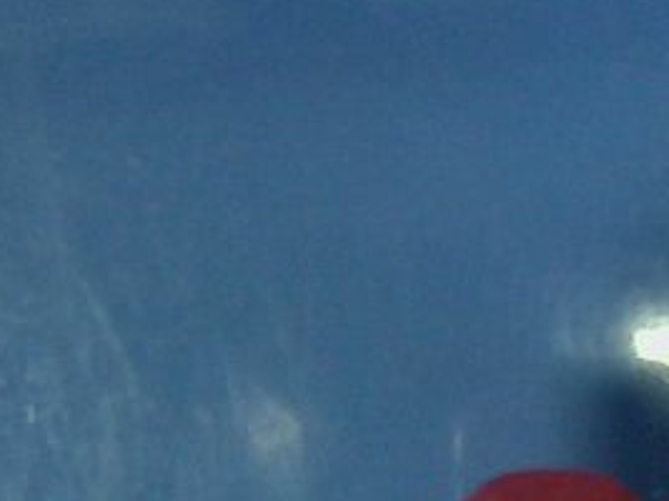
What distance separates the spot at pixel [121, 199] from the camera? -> About 17.4 cm
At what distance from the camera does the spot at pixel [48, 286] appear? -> About 17.8 cm
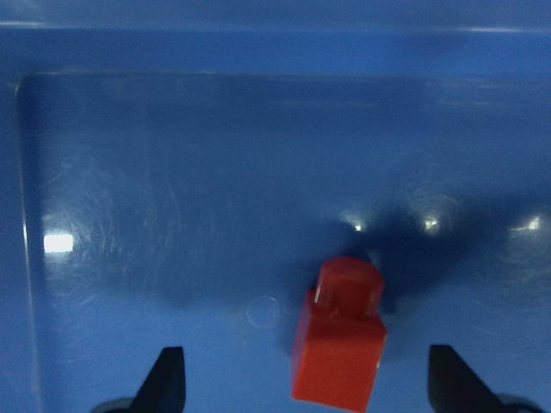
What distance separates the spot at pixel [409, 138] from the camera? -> About 17.4 cm
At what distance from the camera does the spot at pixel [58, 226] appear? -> About 18.5 cm
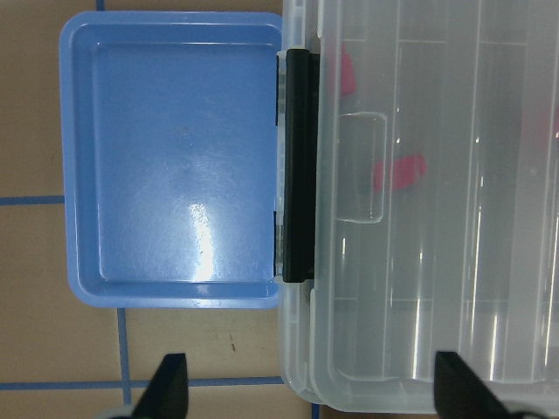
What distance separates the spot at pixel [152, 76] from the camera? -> About 47.2 cm
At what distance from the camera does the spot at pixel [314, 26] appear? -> About 30.8 cm
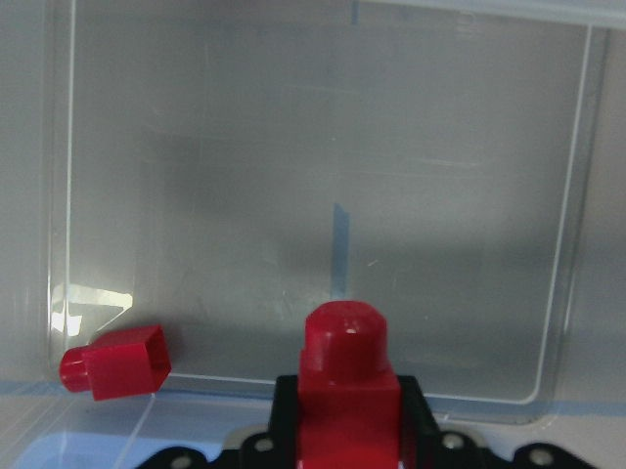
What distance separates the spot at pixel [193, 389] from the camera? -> About 29.3 cm
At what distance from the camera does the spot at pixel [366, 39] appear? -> About 26.9 cm
